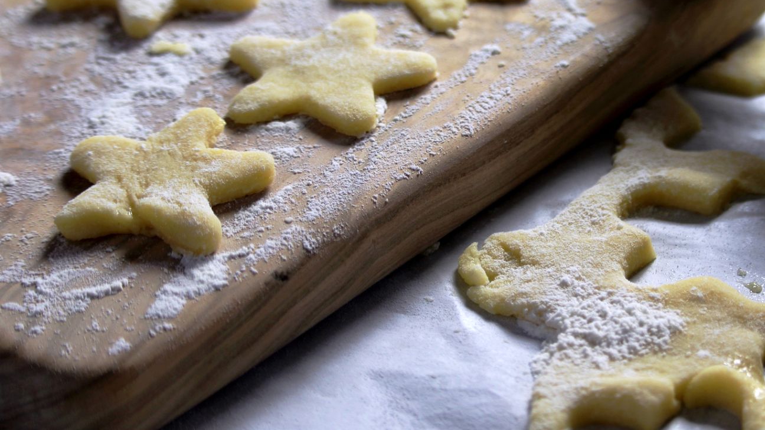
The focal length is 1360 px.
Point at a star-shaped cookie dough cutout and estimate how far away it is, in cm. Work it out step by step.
Pixel: (162, 184)
Edge pixels: (56, 216), (273, 163)
Size in the image = √((273 − 56)² + (216 − 163)²) = 223 px
Real size ≈ 6.6 cm
Distance = focal length × real size / size in the image = 1360 × 6.6 / 223 = 40.3 cm
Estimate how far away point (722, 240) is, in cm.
42.1
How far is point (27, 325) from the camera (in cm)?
37.2
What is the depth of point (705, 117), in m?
0.471
